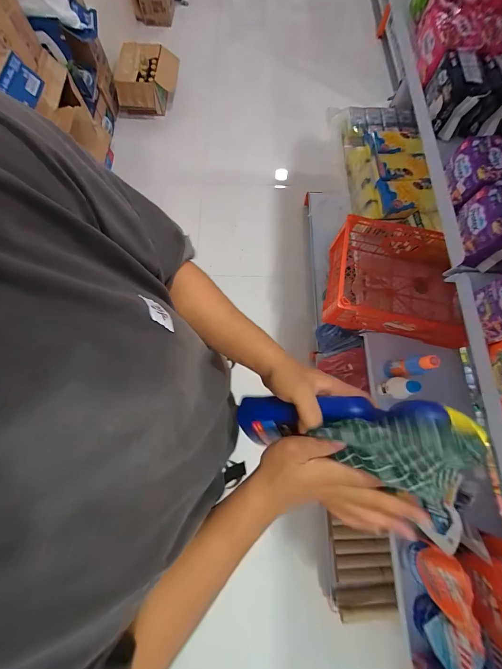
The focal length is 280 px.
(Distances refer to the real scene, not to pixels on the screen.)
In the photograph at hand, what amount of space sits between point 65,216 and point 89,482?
157 mm

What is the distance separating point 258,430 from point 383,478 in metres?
0.14

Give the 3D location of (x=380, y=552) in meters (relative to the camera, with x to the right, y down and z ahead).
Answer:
(0.443, 0.738, 1.038)

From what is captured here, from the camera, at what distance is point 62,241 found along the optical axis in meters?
0.16

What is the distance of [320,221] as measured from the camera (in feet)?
3.45

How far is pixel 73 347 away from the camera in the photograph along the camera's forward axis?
0.17m

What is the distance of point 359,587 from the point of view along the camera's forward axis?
3.402 feet

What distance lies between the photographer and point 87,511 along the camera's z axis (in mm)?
168

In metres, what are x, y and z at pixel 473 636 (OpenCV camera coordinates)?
(0.419, 0.562, 0.586)

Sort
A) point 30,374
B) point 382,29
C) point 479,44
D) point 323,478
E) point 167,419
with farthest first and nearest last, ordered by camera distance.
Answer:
point 382,29, point 479,44, point 323,478, point 167,419, point 30,374

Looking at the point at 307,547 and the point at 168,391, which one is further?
the point at 307,547

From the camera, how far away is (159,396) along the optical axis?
220mm

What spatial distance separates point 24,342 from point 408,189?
99.7 centimetres

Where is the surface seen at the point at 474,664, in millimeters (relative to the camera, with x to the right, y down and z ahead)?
(413, 604, 581)

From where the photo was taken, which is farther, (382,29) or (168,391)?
(382,29)

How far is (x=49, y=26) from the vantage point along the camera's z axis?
1.08 m

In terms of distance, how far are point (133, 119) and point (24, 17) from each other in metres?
0.73

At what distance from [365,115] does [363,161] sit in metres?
0.24

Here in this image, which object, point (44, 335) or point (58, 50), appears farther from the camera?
point (58, 50)

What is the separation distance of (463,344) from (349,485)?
0.72 m

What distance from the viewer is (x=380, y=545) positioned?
104.3cm

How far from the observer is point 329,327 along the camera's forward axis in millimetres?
1197

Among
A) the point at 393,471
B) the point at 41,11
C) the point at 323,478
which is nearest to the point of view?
the point at 393,471
